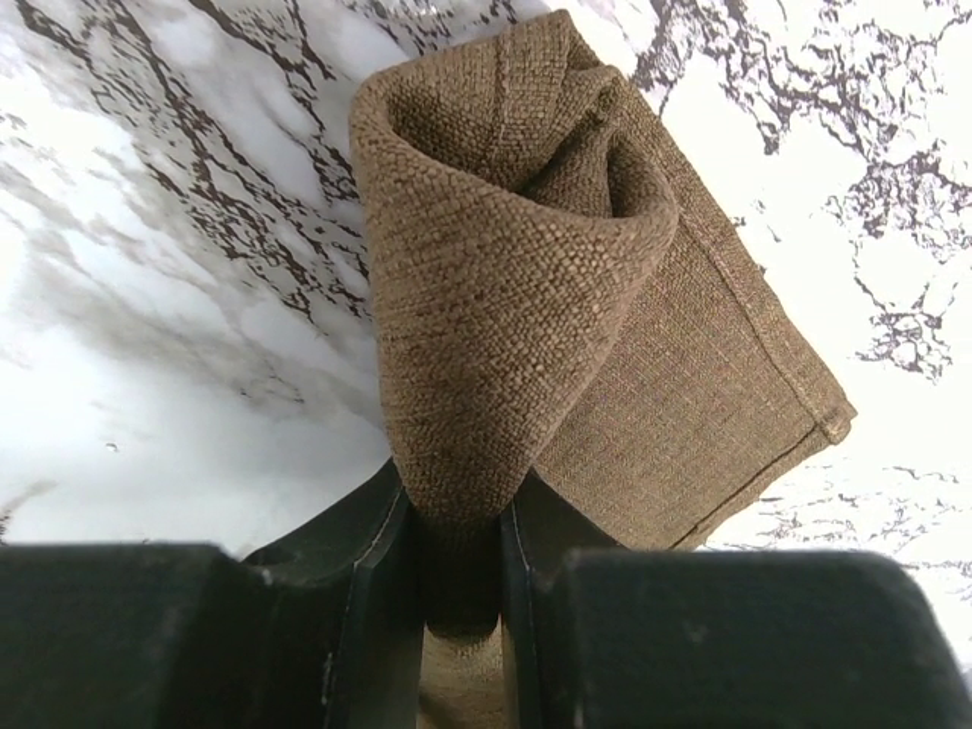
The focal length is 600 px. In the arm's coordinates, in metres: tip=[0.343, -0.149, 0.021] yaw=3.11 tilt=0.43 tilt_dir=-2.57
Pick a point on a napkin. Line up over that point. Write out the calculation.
Napkin: pixel (517, 274)
Spot straight below the gripper: (455, 429)
Error right in the picture ≈ 0.000 m
Error up in the picture ≈ 0.063 m
Picture right, in the arm's axes = (cos(yaw), sin(yaw)) = (cos(3.11), sin(3.11)) = (-1.000, 0.032)
Picture up, in the arm's axes = (-sin(yaw), cos(yaw)) = (-0.032, -1.000)
Move = error right × picture right + error up × picture up = 0.000 × (-1.000, 0.032) + 0.063 × (-0.032, -1.000) = (-0.002, -0.063) m
New position = tip + move = (0.343, -0.149) + (-0.002, -0.063) = (0.341, -0.212) m
Distance to move = √((-0.002)² + (-0.063)²) = 0.063 m
Lined up before the move (within 0.02 m)? 0.063 ≥ 0.02, so no
